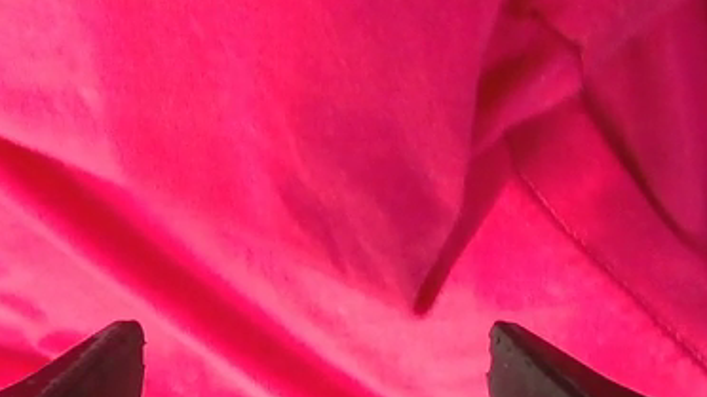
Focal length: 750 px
> In gripper-forward terms, how far away is the cloth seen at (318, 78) from the tips?
1. 18 mm
2. 36 mm
1
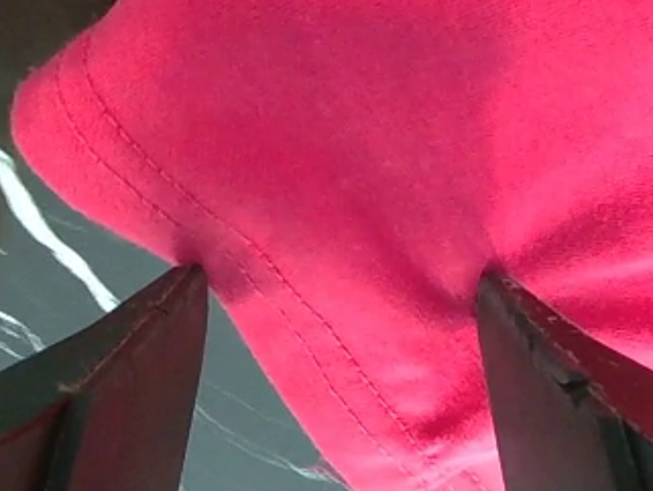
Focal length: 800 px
> In gripper-forward terms, how far away is the cloth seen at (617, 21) from the tips?
9 mm.
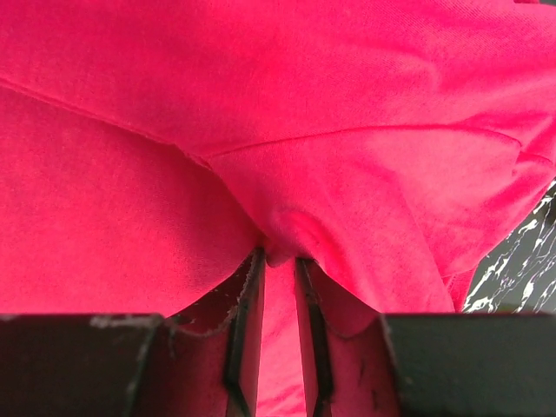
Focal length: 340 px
> In gripper-forward terms, how far away is the cloth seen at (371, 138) from the tips?
1. 31 mm
2. 104 mm
3. 57 mm
1
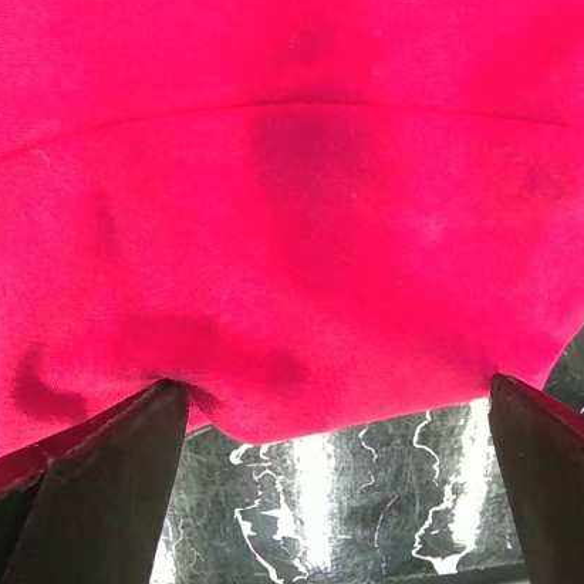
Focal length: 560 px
> In gripper-forward terms, how far away is the cloth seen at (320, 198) from the tips?
19 mm.
